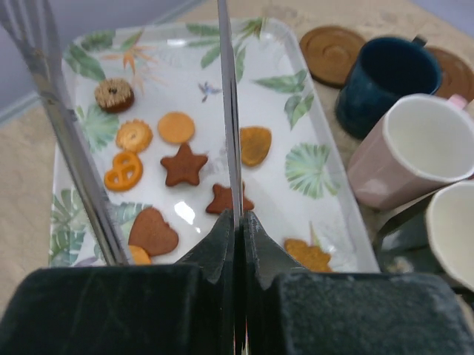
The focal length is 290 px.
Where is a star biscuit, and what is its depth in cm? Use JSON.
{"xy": [183, 166], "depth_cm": 30.5}
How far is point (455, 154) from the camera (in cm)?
24.7
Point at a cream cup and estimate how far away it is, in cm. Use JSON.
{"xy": [452, 229], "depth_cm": 21.4}
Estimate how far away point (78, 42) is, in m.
0.380
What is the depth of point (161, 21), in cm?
45.0
